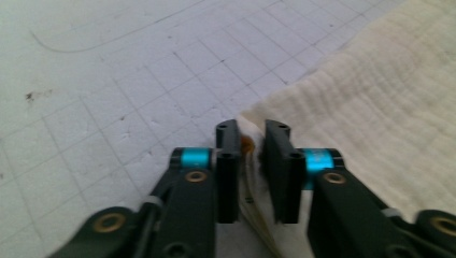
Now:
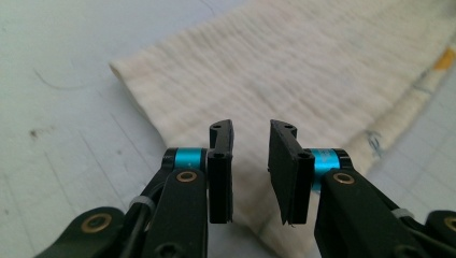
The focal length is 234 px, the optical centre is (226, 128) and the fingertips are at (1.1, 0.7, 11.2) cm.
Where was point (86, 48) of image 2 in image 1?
[87, 11]
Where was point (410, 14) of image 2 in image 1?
out of view
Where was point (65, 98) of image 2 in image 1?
[63, 61]
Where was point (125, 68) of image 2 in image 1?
[129, 32]
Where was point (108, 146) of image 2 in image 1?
[110, 112]
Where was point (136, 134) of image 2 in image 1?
[140, 101]
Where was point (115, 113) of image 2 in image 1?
[118, 78]
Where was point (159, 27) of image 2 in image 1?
out of view
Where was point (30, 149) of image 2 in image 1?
[26, 113]
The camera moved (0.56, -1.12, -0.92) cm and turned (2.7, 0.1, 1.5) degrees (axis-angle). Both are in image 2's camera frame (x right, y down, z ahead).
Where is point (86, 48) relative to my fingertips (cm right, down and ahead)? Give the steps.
In image 1: (87, 11)
Lens distortion: small
With the camera's turn undone = (87, 11) rotated by (-2.7, -0.1, -1.5) degrees = (87, 28)
Shift in y = 28 - 48 = -20 px
Pixels from centre = 28 - 128 = -100 px
Depth = (focal length * move down - pixels from centre * move ahead) / shift = (234 * (-1.12) - (-100) * (-0.92)) / (-20) = (-262.08 - 92) / (-20) = -354.08 / (-20) = 17.7 cm
Right of the camera ≈ -10.8 cm
Down from the camera ≈ -6.1 cm
From the fingertips = (right, down, depth) - fingertips = (-10.8, -6.1, 17.7) - (1.1, 0.7, 11.2) = (-11.9, -6.8, 6.5) cm
If I closed now, would that point be between the fingertips? no
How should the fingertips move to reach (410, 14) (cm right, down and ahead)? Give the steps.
In image 1: out of view, so can't triangulate
Depth by eye ≈ 22.9 cm
Right of the camera ≈ 18.2 cm
Down from the camera ≈ -11.3 cm
From the fingertips = (right, down, depth) - fingertips = (18.2, -11.3, 22.9) - (1.1, 0.7, 11.2) = (17.1, -12.0, 11.7) cm
If I closed now, would that point be between the fingertips? no
